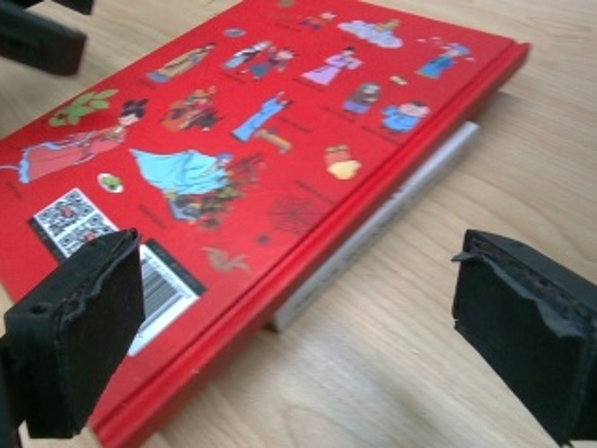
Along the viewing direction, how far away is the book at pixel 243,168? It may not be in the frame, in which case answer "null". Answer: About 17.1 cm from the camera.
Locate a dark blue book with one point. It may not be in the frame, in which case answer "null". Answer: null
